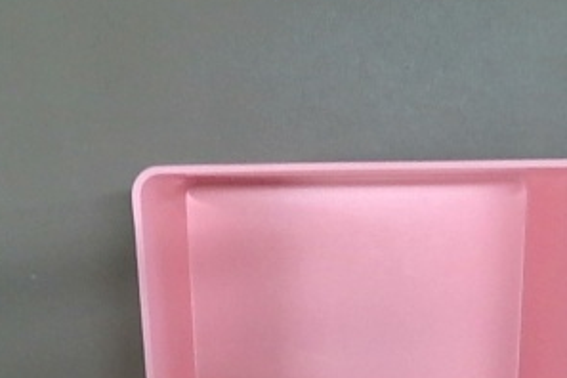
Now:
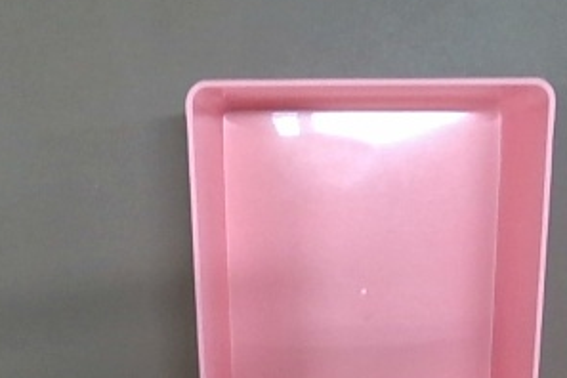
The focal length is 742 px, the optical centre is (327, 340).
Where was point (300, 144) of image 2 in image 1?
[281, 227]
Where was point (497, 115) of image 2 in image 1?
[522, 189]
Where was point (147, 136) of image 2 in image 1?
[94, 217]
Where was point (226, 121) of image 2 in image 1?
[189, 198]
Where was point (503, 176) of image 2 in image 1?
[528, 261]
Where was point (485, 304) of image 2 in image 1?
out of view
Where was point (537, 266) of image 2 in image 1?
out of view
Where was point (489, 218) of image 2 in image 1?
[511, 310]
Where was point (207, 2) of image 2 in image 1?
[163, 55]
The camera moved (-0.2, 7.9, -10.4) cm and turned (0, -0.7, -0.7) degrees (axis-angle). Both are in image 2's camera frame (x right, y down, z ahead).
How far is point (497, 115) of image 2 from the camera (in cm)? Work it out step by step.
Match in image 1: (522, 189)
Lens distortion: small
Corrected for the turn = (522, 189) rotated by (0, 0.7, 0.7) degrees = (534, 191)
Shift in y = 191 − 115 = 76 px
Pixels from centre = 191 − 340 = -149 px
Depth = (focal length × move down − pixels from centre × move ahead) ÷ shift = (742 × 7.9 − (-149) × (-10.4)) ÷ 76 = (5861.8 − 1549.6) ÷ 76 = 4312.2 ÷ 76 = 56.7 cm
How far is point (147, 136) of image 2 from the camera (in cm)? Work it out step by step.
Match in image 1: (94, 217)
Lens distortion: small
Corrected for the turn = (94, 217) rotated by (0, 0.7, 0.7) degrees = (105, 215)
Shift in y = 215 − 136 = 79 px
Pixels from centre = 215 − 340 = -125 px
Depth = (focal length × move down − pixels from centre × move ahead) ÷ shift = (742 × 7.9 − (-125) × (-10.4)) ÷ 79 = (5861.8 − 1300) ÷ 79 = 4561.8 ÷ 79 = 57.7 cm
